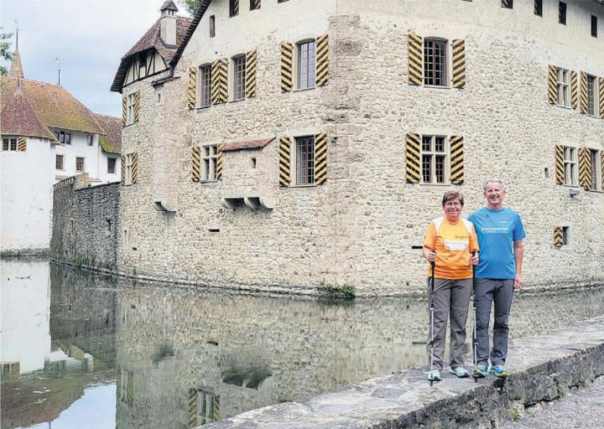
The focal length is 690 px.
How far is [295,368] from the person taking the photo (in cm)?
918

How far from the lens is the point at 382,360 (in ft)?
31.7

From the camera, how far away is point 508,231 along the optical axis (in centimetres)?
618

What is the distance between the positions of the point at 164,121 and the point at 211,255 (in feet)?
16.5

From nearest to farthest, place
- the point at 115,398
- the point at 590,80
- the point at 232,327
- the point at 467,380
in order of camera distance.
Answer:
1. the point at 467,380
2. the point at 115,398
3. the point at 232,327
4. the point at 590,80

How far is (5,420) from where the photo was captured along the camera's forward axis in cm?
690

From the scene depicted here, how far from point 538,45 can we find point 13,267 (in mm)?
23249

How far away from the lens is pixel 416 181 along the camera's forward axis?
18297mm

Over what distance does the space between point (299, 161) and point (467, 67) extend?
5.24m

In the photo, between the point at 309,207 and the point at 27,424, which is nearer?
the point at 27,424

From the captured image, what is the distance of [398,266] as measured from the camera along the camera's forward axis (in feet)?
59.4

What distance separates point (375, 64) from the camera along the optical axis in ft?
59.3

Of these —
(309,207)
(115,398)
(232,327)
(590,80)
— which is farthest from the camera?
(590,80)

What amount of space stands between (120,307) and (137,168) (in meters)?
10.2

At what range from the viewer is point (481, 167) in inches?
748

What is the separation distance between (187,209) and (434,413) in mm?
17567

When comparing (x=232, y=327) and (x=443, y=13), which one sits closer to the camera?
(x=232, y=327)

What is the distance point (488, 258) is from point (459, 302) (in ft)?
1.54

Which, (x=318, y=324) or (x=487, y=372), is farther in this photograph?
(x=318, y=324)

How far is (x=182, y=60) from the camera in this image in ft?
74.3

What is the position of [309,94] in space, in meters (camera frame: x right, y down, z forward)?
(0.19, -3.22, 18.44)

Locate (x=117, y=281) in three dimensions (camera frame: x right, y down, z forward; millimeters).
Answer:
(-6383, 2312, 23906)

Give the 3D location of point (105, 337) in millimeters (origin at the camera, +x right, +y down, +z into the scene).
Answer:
(-3403, 2126, 11930)
